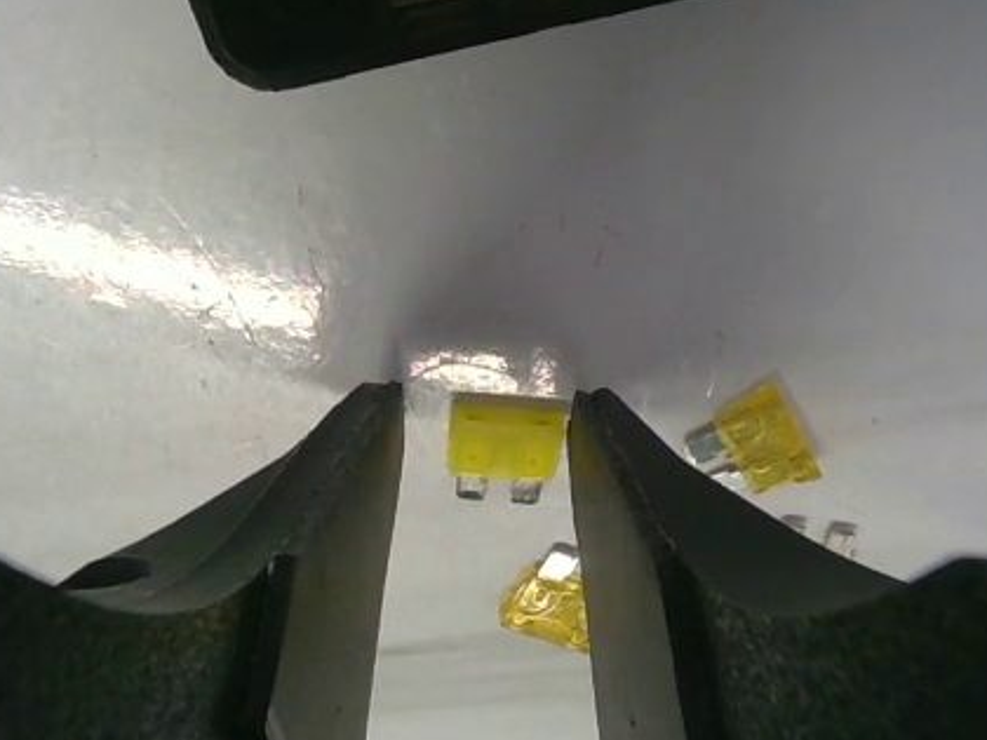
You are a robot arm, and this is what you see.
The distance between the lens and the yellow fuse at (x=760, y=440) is 0.156 m.
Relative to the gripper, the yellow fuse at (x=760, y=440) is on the right.
